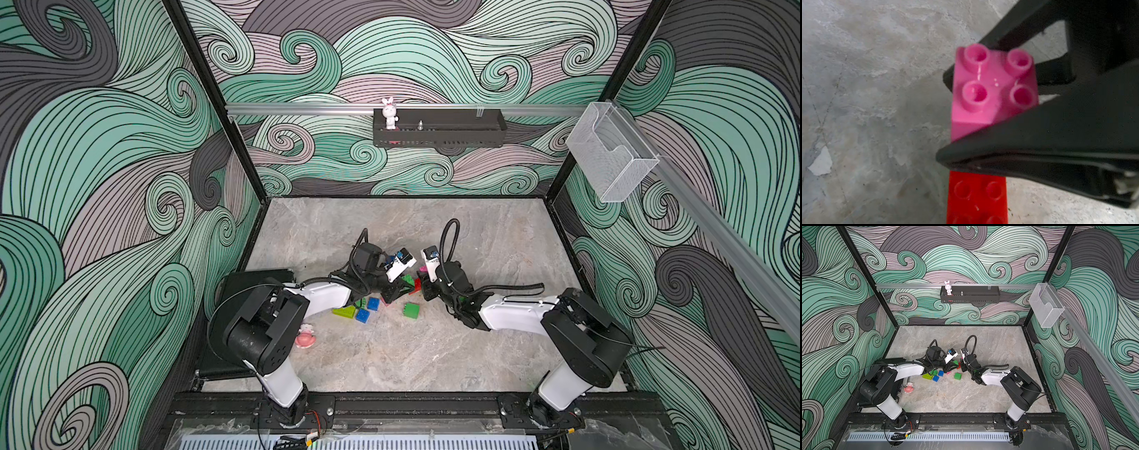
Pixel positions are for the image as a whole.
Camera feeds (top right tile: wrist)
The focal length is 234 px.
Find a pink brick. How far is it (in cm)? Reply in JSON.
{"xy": [992, 86], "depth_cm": 8.4}
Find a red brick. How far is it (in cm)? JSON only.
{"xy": [977, 209], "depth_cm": 10.5}
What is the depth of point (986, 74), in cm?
8.5
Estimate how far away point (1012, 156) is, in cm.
7.7
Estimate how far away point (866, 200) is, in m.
0.17
